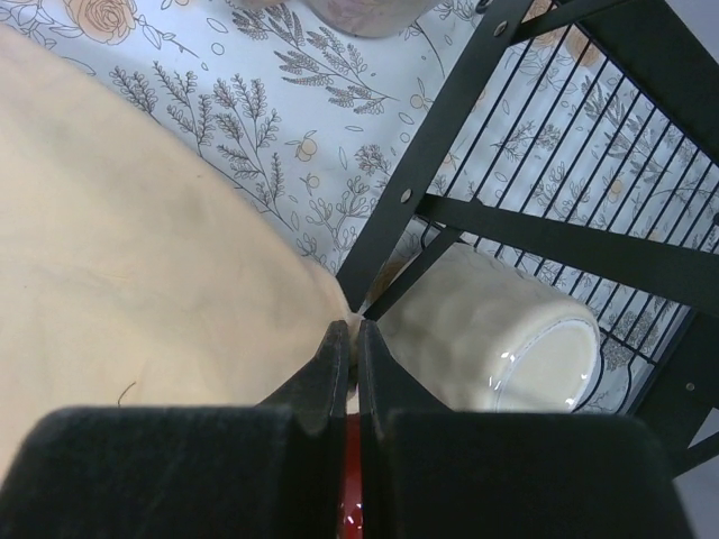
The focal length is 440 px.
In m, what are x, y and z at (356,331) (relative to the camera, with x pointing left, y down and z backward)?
(0.001, 0.017, -0.131)

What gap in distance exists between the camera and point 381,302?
0.208 meters

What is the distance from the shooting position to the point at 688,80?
0.873 ft

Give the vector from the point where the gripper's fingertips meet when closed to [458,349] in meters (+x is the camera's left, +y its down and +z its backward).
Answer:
(-0.047, 0.015, -0.053)

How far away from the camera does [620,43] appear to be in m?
0.266

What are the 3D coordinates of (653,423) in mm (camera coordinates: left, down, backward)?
(-229, 117, -341)

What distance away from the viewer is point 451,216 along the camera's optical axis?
18.5 centimetres

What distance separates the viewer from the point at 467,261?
24.1 centimetres

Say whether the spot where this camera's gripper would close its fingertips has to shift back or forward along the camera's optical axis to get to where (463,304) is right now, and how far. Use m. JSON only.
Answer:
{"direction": "forward", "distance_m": 0.063}

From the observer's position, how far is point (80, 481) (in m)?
0.031

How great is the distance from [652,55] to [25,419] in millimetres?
415

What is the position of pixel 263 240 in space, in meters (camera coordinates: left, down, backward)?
(0.045, -0.016, -0.207)

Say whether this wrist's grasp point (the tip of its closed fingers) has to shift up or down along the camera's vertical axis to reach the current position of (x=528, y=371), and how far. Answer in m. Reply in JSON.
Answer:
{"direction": "down", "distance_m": 0.024}

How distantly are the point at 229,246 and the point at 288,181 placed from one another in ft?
0.218

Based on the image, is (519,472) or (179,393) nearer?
(519,472)

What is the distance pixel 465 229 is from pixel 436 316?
6.1 centimetres

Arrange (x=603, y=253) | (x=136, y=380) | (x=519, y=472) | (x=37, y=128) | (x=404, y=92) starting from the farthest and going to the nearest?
(x=404, y=92)
(x=136, y=380)
(x=37, y=128)
(x=603, y=253)
(x=519, y=472)

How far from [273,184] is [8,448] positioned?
204 millimetres

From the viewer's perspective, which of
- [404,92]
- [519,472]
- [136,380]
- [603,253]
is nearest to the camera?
[519,472]

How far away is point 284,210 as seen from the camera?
263mm

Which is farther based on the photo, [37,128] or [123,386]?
[123,386]

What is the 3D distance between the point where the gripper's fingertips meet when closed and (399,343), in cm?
9.2

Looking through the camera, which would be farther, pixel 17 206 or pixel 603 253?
pixel 17 206

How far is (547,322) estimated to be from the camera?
0.194 m

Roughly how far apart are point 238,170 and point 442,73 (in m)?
0.139

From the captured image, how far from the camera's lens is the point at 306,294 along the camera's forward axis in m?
0.192

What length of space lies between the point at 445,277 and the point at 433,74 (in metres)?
0.131
